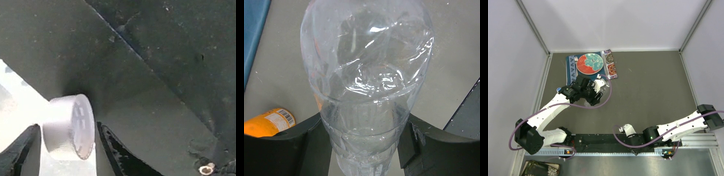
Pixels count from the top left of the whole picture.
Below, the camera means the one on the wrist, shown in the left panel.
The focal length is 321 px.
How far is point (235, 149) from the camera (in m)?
0.160
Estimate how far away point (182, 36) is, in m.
0.137
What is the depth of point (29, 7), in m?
0.141
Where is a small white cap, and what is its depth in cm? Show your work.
Position in the image: (69, 125)
Edge pixels: (68, 96), (68, 160)
Span in pixels = 160 − 96 = 64 px
Real span ≈ 2.9 cm
Depth = focal length × real span ÷ span in pixels = 321 × 2.9 ÷ 64 = 14.5 cm
